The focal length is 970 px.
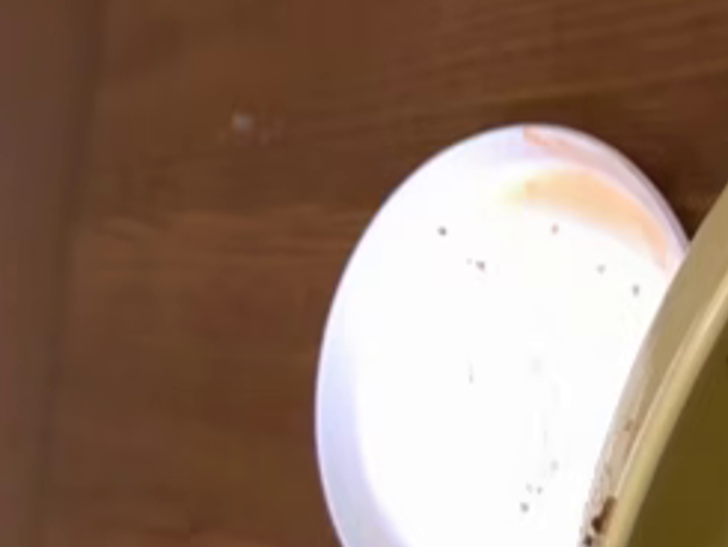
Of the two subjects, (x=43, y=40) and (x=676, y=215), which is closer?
(x=676, y=215)

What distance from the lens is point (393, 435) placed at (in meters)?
0.404

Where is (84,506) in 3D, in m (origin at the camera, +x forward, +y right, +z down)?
(0.638, -0.167, 0.144)

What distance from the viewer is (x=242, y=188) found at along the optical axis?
0.543m

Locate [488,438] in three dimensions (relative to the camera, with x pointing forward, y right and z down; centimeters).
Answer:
(36.5, 4.8, 6.3)

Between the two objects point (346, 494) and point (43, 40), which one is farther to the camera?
point (43, 40)

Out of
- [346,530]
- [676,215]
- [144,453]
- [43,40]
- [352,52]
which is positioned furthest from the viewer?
[43,40]

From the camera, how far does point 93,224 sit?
2.243 feet

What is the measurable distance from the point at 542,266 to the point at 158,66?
1.181ft

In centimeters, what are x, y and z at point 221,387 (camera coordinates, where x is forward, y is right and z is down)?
(53.2, -7.2, 6.0)

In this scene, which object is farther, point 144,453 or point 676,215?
point 144,453

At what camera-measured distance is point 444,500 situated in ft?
1.240

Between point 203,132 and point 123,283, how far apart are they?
11.7 cm

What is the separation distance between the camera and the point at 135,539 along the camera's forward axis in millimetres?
582

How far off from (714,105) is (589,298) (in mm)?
80

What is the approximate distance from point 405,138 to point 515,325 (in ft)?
0.384

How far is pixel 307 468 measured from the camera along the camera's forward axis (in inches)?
18.26

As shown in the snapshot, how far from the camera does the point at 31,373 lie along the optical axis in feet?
2.272

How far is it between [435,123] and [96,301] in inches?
12.63

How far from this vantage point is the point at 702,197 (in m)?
0.310

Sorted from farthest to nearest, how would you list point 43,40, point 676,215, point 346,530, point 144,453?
point 43,40, point 144,453, point 346,530, point 676,215

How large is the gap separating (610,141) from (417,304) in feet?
0.353

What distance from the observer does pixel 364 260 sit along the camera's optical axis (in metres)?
0.414
